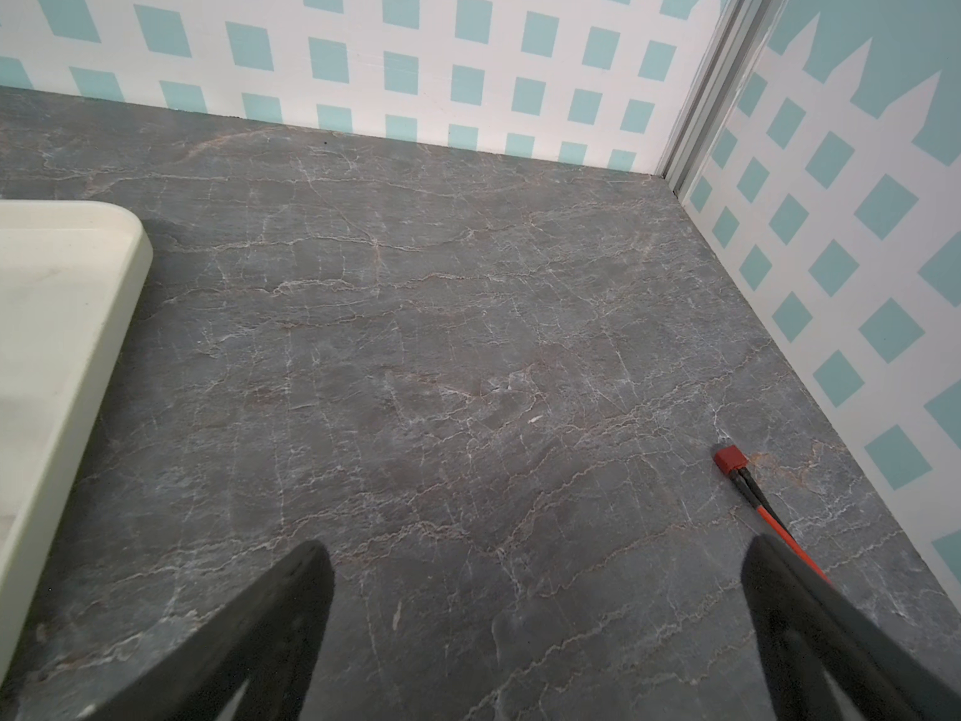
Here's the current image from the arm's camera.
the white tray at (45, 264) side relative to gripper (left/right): left
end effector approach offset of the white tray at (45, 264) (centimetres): 14.0
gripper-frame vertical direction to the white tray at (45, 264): up
